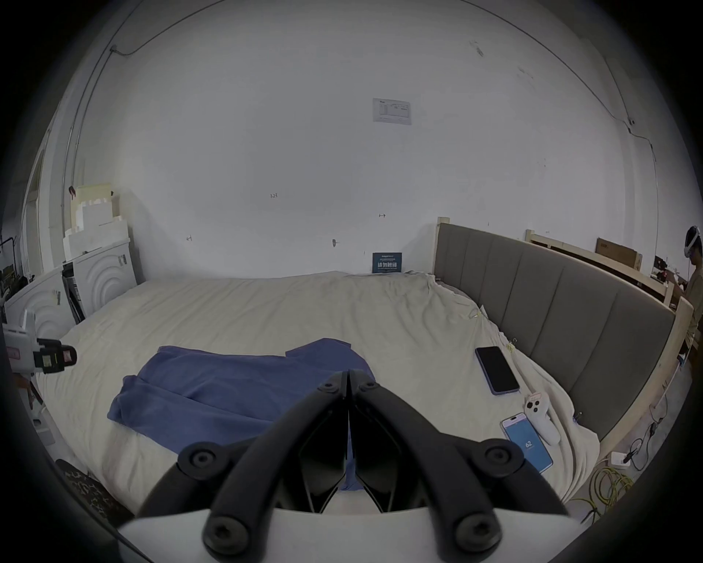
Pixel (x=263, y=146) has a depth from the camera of 945 millimeters.
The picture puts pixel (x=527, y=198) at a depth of 1093 millimeters.
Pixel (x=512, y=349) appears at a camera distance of 447 millimeters.
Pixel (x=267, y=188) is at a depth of 1037 millimeters.
